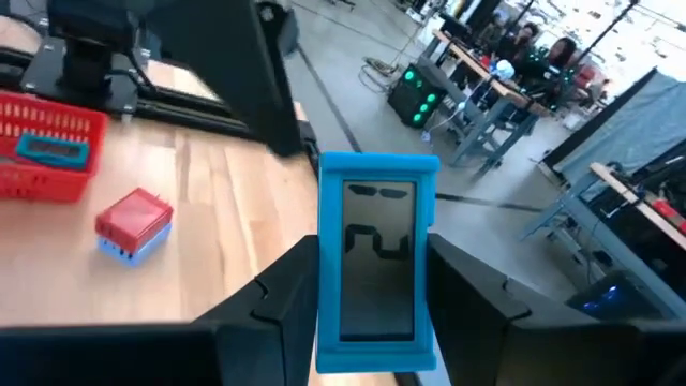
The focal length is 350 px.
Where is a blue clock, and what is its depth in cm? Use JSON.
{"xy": [377, 187], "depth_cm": 10.1}
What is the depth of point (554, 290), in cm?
263.8
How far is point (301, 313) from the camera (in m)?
0.076
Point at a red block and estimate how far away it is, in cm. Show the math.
Position in the image: (130, 223)
Edge pixels: (119, 201), (150, 239)
Size in pixels = sqrt((150 - 119)**2 + (239 - 201)**2) = 49 px
Physical size ~ 4.9 cm
Distance from the camera = focal length * physical size / size in pixels = 350 * 4.9 / 49 = 35.0 cm
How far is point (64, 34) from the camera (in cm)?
42.6
